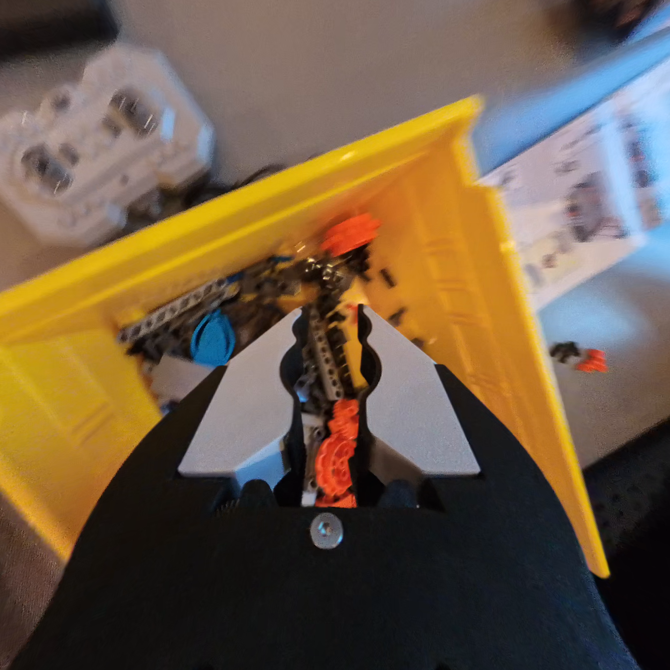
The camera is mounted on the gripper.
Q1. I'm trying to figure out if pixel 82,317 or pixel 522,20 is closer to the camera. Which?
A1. pixel 82,317

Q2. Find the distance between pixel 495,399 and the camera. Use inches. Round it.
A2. 7

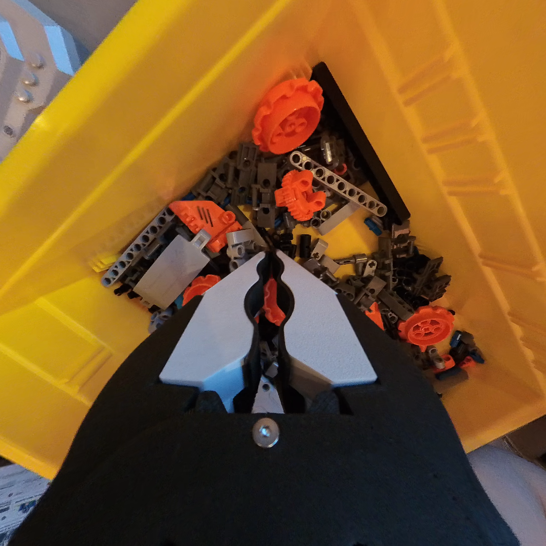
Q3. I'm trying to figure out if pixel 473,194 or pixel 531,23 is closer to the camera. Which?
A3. pixel 531,23

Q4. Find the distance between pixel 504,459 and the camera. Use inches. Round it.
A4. 9

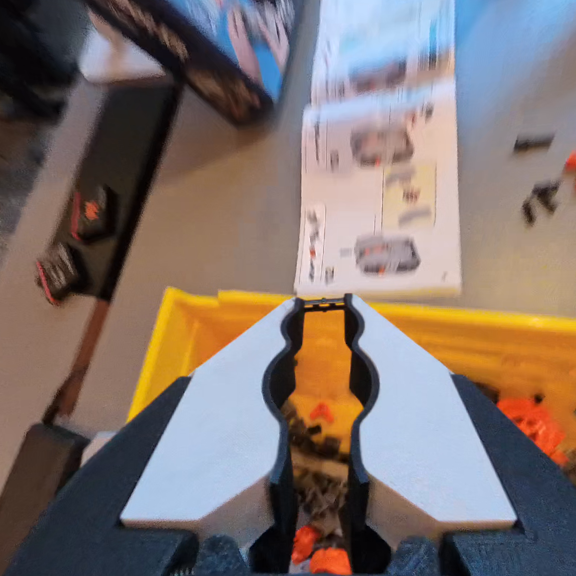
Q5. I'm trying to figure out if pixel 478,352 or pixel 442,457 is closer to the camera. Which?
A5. pixel 442,457

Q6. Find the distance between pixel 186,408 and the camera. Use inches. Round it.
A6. 3

